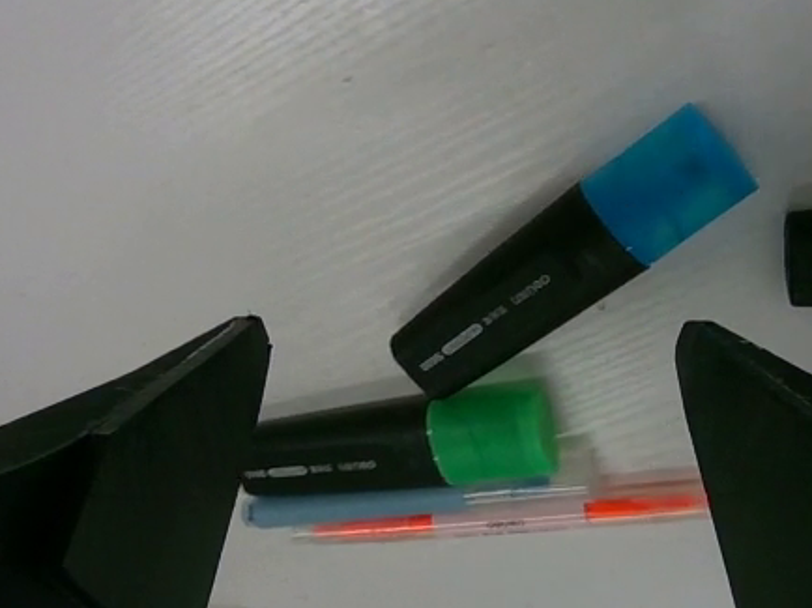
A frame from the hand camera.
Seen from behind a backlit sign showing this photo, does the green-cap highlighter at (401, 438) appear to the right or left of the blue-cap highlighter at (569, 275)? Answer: Right
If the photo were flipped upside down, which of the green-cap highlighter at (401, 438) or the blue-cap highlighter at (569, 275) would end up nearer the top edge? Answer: The green-cap highlighter
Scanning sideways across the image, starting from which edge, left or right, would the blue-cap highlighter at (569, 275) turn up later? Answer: Left
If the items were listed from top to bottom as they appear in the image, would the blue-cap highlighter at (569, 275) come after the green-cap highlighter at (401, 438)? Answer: No
